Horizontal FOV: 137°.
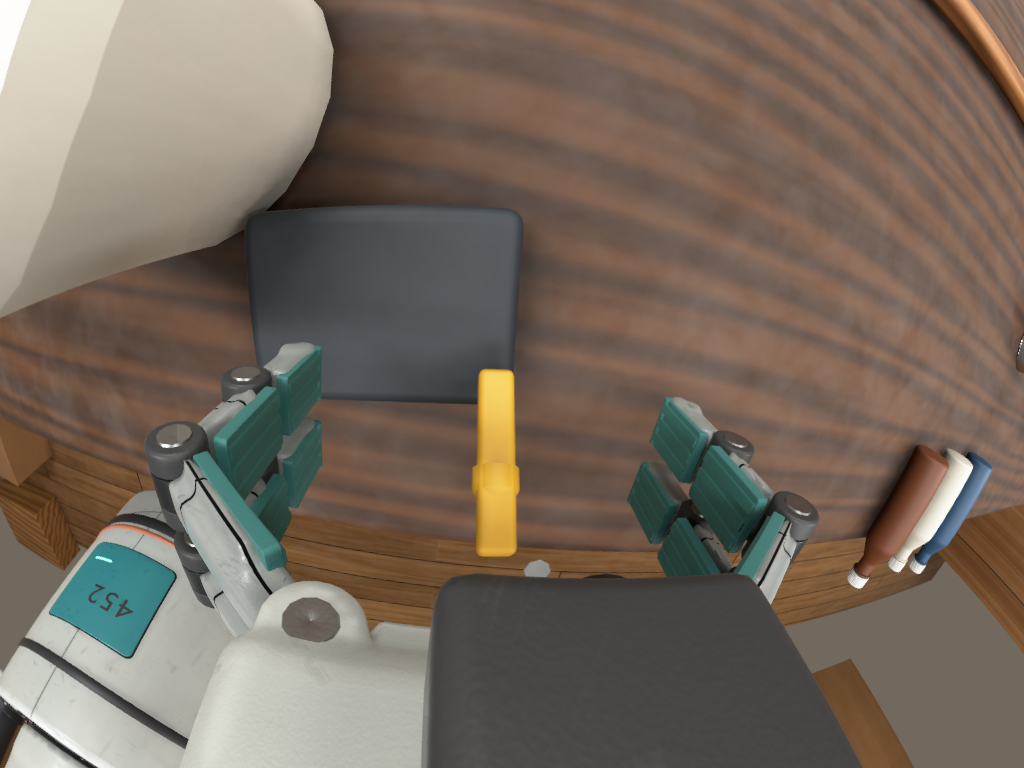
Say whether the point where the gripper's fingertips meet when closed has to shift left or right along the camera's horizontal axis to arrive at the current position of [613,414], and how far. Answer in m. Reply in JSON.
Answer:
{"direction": "right", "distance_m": 0.075}

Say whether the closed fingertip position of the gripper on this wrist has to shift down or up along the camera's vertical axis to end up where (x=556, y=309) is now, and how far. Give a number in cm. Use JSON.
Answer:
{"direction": "up", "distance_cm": 6.1}

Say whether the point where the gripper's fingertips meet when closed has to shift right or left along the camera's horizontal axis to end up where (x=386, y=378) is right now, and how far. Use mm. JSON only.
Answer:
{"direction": "left", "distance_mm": 55}

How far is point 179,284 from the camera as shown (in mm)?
217

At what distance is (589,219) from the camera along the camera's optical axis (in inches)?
8.89

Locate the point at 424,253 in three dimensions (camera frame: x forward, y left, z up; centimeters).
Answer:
(18.5, 4.0, 5.9)

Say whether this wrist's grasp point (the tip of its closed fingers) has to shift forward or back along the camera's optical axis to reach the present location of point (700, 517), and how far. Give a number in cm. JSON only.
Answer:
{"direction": "back", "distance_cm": 2.1}

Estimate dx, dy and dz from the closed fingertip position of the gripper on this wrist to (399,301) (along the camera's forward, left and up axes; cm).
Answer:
(4.4, 4.5, 5.6)

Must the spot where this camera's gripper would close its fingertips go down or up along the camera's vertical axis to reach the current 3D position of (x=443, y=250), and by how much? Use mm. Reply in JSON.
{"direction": "up", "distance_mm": 77}

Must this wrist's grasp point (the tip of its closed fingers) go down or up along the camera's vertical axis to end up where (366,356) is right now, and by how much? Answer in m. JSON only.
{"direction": "up", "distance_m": 0.031}

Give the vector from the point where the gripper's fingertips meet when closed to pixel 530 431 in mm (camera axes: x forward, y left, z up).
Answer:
(129, -20, -14)

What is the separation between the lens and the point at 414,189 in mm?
212

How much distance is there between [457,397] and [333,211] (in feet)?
0.36

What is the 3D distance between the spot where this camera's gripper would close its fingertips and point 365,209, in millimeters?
117

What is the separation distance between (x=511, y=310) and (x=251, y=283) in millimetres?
132

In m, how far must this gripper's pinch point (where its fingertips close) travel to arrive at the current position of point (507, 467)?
0.03

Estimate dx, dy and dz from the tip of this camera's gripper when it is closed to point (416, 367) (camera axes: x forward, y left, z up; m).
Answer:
(0.058, 0.039, 0.025)

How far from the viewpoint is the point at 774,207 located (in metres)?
0.23

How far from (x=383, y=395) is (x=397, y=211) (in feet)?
0.30

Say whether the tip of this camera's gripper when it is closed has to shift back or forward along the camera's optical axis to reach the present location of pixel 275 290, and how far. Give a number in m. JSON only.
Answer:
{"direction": "forward", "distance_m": 0.036}
